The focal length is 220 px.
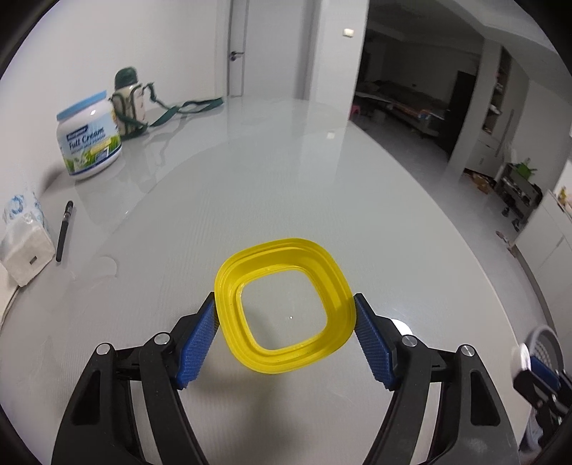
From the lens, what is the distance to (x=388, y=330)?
77 mm

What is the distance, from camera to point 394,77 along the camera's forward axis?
454.4cm

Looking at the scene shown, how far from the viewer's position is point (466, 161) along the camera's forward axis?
2.328 m

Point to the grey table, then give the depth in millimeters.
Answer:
[250,179], 303 millimeters

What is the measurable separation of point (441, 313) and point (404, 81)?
668.9 cm

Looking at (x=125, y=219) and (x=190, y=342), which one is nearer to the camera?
(x=190, y=342)

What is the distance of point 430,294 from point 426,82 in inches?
232.53

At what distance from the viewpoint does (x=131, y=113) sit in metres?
0.384

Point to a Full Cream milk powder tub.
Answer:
(89,138)

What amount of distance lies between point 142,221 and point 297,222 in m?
0.191

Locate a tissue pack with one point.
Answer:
(24,240)

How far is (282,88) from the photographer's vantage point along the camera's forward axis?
188.6 centimetres

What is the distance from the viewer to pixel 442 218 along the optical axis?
0.292 m

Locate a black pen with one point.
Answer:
[64, 231]

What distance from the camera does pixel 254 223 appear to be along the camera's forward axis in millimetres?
242

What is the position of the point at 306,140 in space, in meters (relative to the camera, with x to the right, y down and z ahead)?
(0.041, -0.206, 0.425)

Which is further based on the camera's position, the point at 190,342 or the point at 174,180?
the point at 174,180

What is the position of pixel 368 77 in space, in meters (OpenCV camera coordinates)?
(2.630, -5.201, 5.245)

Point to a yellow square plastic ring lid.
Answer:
(286, 267)

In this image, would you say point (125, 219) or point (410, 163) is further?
point (410, 163)

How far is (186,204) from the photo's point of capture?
10.06 inches

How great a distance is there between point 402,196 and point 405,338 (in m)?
0.303
